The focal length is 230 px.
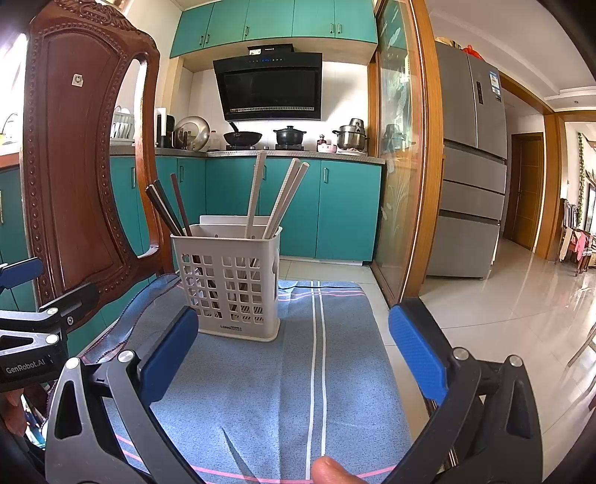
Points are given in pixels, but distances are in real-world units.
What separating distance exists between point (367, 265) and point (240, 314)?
153.7 cm

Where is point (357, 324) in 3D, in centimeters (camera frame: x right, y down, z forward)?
(9.6, 12.6, 32.8)

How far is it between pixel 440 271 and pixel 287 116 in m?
1.787

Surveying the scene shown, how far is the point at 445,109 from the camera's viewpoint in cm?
112.0

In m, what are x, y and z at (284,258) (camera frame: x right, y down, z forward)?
(-0.075, 0.121, 1.728)

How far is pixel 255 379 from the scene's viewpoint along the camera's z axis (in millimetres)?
237

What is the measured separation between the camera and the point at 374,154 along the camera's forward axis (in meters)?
1.760

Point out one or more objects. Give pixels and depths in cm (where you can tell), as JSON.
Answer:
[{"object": "cloth", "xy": [282, 372], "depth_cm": 25.1}, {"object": "tiled floor", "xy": [502, 317]}]

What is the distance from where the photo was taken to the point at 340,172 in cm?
149.2

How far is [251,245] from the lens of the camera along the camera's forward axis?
0.872 feet

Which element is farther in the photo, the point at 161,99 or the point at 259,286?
the point at 161,99

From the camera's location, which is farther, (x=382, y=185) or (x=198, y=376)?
(x=382, y=185)

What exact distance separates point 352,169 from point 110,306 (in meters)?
1.627

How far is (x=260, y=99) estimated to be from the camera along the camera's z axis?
5.581 ft

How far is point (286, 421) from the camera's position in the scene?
0.593 feet

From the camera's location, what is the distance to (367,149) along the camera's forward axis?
5.830 ft

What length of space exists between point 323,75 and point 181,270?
220.5 centimetres
